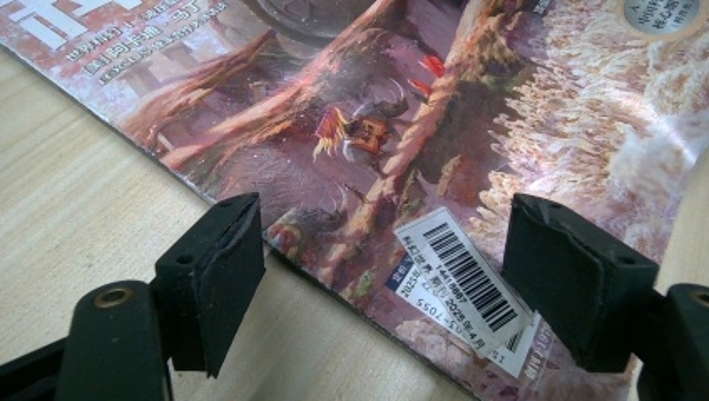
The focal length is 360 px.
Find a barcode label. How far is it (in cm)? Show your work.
Location: (490, 314)
Endpoints: (418, 221), (509, 342)
Span in pixels = √((509 − 418)² + (342 − 221)²) = 151 px
Physical span ≈ 3.9 cm
Distance = focal length × physical span ÷ span in pixels = 360 × 3.9 ÷ 151 = 9.3 cm
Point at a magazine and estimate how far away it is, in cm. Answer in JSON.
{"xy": [382, 111], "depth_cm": 12.6}
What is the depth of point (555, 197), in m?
0.110
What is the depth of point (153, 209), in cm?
11.1
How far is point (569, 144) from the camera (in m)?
0.125
